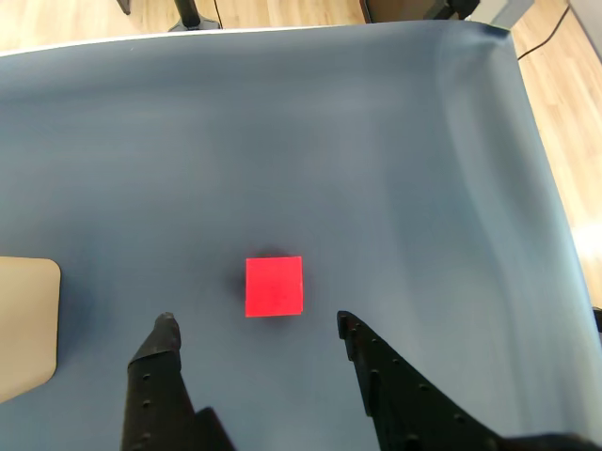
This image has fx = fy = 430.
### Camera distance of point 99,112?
Point 99,112 sits about 9.4 in away.

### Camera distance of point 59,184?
Point 59,184 sits about 9.0 in away.

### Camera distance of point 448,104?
Point 448,104 sits about 10.8 in away.

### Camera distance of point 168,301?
Point 168,301 sits about 8.7 in away.

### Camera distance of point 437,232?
Point 437,232 sits about 10.0 in away.

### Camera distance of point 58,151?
Point 58,151 sits about 9.1 in away.

